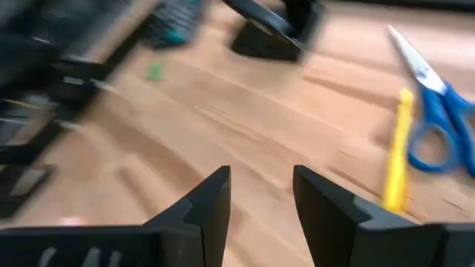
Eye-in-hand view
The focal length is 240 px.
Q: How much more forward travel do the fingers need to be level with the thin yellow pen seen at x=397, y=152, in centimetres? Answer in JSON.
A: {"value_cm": 11}
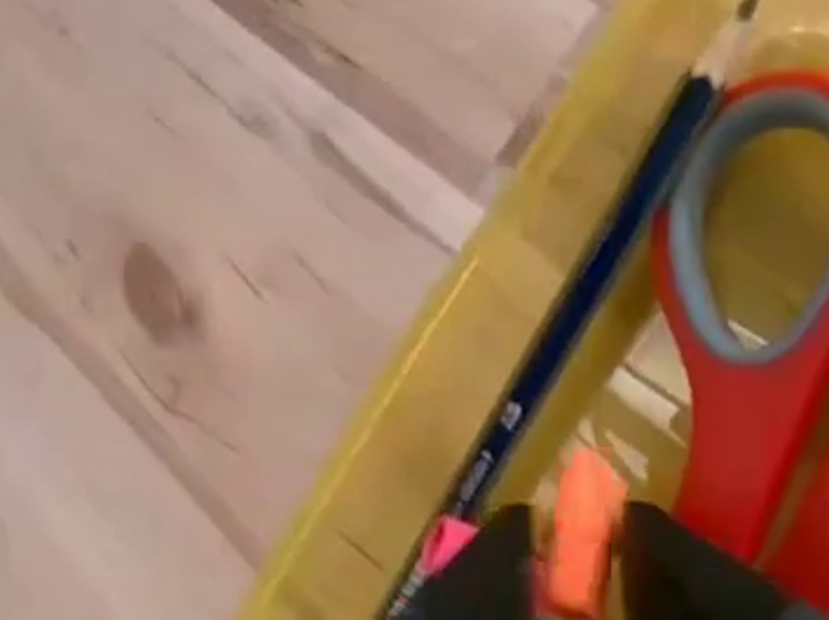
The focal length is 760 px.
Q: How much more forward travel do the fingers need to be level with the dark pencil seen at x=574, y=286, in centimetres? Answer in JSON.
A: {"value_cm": 4}
